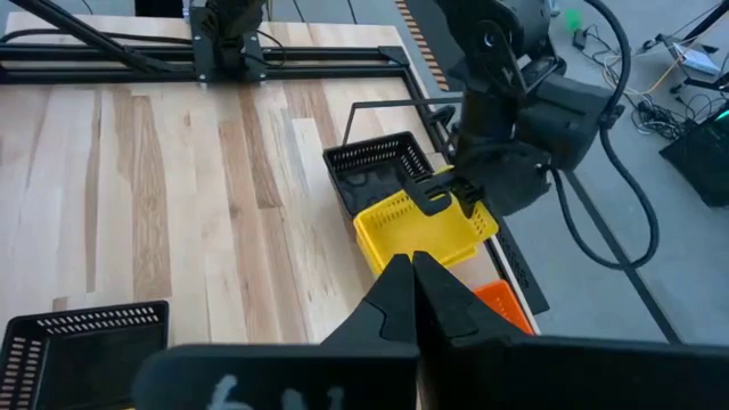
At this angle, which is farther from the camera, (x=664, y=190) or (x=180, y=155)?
(x=664, y=190)

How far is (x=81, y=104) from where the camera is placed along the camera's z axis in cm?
60.9

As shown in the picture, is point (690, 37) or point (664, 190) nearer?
point (664, 190)

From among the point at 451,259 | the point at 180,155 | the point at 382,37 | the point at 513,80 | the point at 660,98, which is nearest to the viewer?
the point at 513,80

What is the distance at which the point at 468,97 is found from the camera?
0.370m

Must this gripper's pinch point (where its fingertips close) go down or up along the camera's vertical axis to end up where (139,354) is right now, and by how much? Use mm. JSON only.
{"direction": "down", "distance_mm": 163}

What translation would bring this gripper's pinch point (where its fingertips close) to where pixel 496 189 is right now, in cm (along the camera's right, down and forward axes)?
(12.8, -3.9, 29.2)

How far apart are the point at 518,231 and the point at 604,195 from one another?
708 millimetres

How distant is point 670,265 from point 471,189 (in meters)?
2.154

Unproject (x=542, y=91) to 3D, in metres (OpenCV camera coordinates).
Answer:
(0.157, -0.106, 0.332)

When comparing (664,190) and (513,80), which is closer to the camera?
(513,80)

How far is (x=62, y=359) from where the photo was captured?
1.420ft

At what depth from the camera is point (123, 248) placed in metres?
0.511

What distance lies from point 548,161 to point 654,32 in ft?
13.629

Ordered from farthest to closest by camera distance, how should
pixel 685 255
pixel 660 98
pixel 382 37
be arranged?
pixel 660 98 → pixel 685 255 → pixel 382 37

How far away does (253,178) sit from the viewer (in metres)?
0.618

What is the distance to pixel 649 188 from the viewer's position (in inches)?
88.24

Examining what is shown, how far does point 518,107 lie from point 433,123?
0.426 meters

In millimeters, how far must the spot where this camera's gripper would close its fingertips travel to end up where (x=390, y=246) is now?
441

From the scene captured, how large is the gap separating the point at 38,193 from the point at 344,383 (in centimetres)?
68.1

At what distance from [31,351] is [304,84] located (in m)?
0.596

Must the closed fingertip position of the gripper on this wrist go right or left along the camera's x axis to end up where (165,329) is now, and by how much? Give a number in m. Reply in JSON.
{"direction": "left", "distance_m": 0.257}

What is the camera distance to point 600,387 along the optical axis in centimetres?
3.5

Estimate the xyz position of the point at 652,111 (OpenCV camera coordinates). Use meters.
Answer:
(2.041, -0.705, 2.624)

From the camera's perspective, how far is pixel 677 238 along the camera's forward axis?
207.3cm

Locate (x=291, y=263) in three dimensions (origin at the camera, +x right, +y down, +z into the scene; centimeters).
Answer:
(-12.0, 8.4, 55.9)

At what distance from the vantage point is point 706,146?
225.0cm
